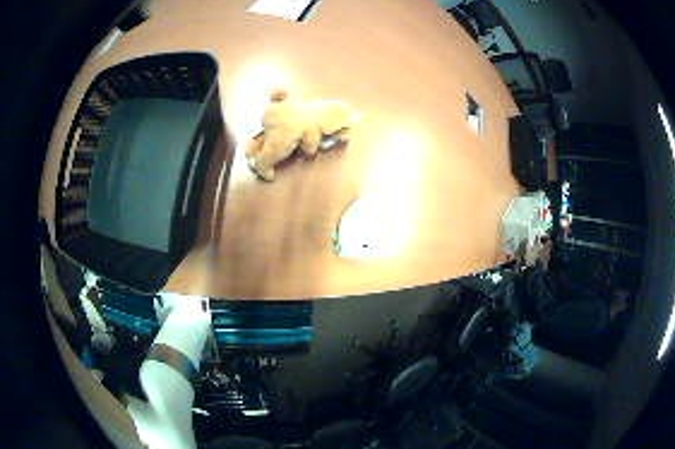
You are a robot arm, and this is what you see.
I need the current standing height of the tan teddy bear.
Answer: Approx. 8.9 cm
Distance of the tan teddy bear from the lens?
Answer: Approx. 21.8 cm
